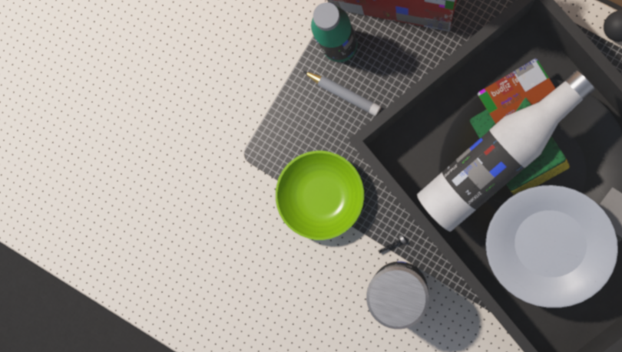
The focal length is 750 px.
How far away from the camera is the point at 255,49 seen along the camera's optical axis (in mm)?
1037

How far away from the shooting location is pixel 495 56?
38.88 inches

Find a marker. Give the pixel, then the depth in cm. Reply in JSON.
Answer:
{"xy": [345, 93], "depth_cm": 100.2}

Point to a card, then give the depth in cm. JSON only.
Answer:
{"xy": [516, 90], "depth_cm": 92.9}

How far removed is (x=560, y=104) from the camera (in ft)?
2.782

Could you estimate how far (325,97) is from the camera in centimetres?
102.0

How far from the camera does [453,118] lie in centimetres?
99.1

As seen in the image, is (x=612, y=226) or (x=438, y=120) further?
(x=438, y=120)

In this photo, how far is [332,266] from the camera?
1008 millimetres

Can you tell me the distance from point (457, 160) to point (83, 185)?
0.526 meters

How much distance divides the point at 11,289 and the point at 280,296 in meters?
1.160

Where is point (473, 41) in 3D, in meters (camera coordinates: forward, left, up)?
(0.921, -0.199, 0.166)

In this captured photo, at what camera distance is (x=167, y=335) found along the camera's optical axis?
40.77 inches

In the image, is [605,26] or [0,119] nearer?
[605,26]

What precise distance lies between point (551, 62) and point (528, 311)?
32.4 cm

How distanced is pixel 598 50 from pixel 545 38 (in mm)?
93

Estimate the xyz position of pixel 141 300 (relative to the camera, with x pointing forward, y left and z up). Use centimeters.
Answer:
(104.3, 23.5, -17.3)

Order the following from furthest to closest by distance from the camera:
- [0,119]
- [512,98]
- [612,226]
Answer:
1. [0,119]
2. [512,98]
3. [612,226]

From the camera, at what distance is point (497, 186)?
874mm

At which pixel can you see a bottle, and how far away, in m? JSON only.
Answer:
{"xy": [500, 155], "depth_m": 0.857}
